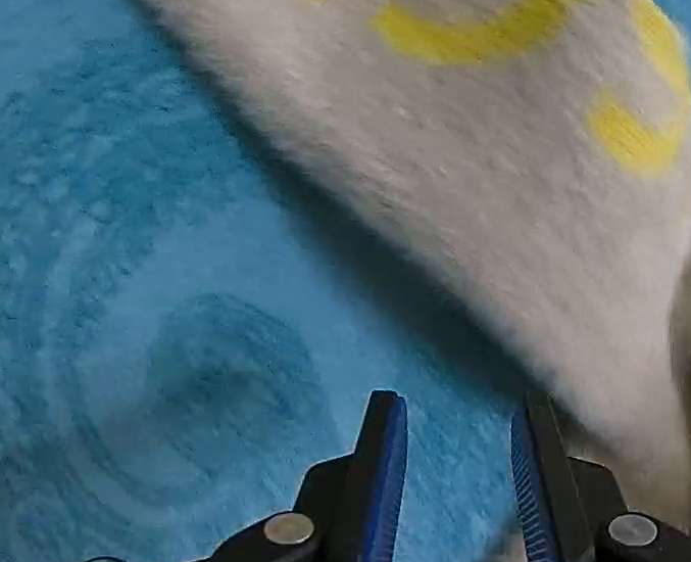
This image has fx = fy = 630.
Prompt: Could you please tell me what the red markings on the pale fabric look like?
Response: The markings on the pale fabric are actually yellow, and they look like curved shapes.

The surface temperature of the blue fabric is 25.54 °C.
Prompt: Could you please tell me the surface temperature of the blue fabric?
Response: 25.54 °C

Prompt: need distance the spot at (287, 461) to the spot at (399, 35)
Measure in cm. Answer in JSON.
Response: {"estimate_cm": 11.9}

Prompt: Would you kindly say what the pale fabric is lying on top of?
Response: A blue patterned fabric

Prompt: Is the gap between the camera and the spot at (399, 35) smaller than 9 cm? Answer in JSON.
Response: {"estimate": false}

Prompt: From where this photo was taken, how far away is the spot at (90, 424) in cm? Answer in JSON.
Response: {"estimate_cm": 13.8}

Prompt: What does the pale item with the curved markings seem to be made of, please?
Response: Soft, fuzzy fabric

